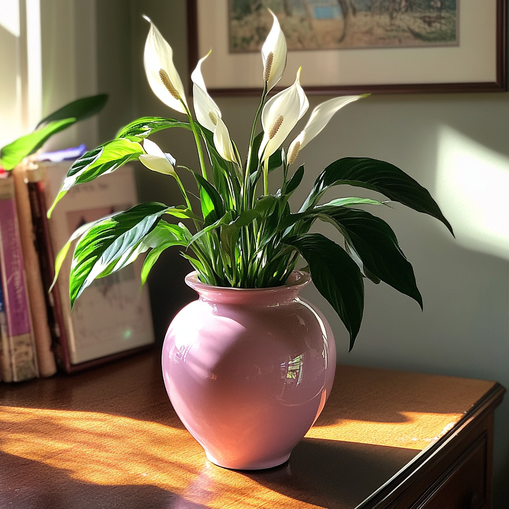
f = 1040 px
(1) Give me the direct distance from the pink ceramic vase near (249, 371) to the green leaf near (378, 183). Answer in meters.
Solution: 0.25 m
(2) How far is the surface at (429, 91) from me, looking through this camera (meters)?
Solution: 1.57 m
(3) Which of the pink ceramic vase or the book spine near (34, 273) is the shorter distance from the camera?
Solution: The pink ceramic vase
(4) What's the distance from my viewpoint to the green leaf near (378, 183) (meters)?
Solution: 1.14 m
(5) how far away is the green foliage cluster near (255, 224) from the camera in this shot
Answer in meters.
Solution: 1.18 m
